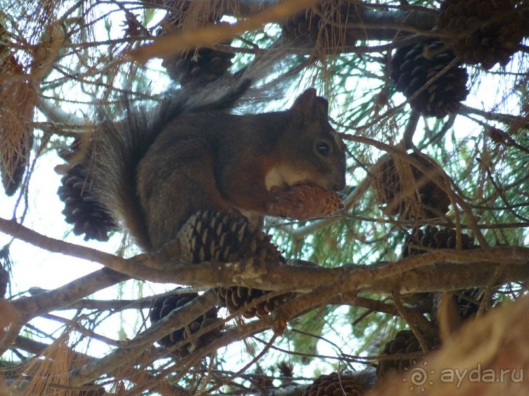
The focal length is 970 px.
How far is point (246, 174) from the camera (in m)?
0.717
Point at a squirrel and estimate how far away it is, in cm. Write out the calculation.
Pixel: (208, 160)
Opposite edges: (88, 179), (339, 138)
Size in pixels = √((339 - 88)² + (179 - 138)²) = 254 px
Actual size ≈ 19.0 cm
Depth = focal length · actual size / size in pixels = 970 · 19.0 / 254 = 72.6 cm
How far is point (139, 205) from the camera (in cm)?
70.1
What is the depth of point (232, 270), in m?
0.574
